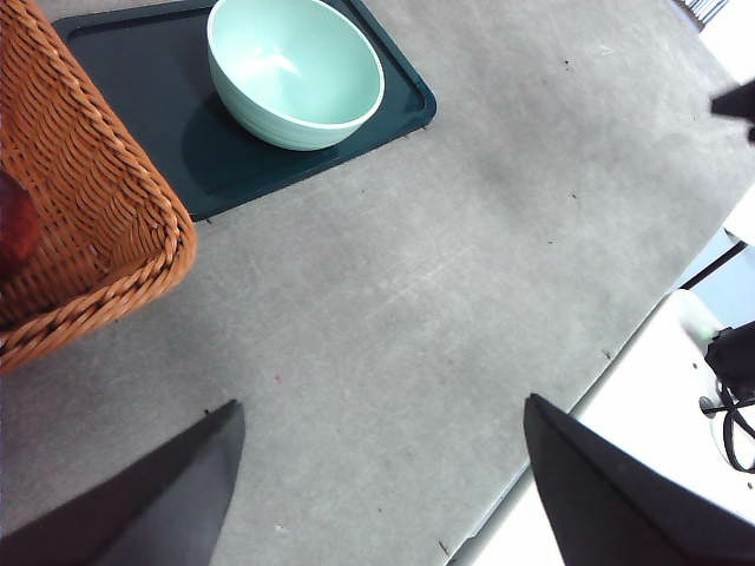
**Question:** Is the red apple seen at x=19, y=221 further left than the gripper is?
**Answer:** Yes.

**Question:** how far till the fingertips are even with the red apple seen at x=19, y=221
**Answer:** 0.124 m.

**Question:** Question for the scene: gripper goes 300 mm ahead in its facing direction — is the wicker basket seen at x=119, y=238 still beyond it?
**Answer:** No.

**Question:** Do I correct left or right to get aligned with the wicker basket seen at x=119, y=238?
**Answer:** Left.

